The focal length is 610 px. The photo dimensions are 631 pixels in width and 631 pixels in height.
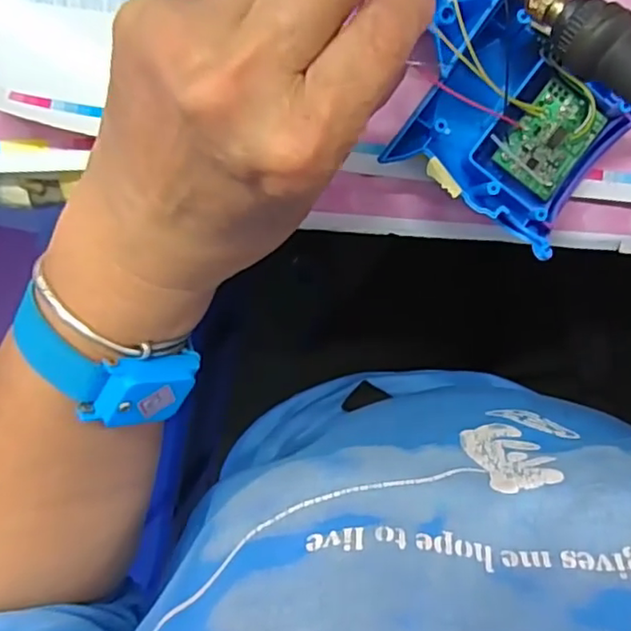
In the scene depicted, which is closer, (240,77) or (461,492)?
(240,77)

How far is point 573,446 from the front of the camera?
0.955 feet

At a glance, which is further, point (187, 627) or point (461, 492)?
point (461, 492)

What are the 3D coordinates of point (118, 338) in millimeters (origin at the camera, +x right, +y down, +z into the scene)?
(-69, 8, 234)

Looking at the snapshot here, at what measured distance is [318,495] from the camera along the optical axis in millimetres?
246

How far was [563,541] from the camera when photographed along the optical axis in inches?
8.90

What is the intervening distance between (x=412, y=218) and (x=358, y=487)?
4.70 inches

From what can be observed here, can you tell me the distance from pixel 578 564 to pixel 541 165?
0.16 metres

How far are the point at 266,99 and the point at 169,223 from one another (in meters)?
0.06

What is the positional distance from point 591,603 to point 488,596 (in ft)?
0.12

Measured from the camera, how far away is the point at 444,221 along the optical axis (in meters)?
0.27

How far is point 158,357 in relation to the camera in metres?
0.25

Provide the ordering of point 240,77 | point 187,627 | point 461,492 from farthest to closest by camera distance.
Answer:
point 461,492 > point 187,627 > point 240,77

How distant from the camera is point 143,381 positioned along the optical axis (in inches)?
9.37

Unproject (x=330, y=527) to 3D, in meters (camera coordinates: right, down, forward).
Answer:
(0.007, 0.078, 0.230)

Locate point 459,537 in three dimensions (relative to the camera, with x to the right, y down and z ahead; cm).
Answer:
(5.5, 8.2, 22.7)

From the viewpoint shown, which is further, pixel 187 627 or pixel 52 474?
pixel 52 474

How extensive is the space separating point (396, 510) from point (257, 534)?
0.05m

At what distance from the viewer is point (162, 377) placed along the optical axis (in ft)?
0.80

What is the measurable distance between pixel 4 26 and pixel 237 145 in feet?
0.54

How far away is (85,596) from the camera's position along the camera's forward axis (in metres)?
0.30

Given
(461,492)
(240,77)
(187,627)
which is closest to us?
(240,77)

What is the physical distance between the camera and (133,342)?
0.24m
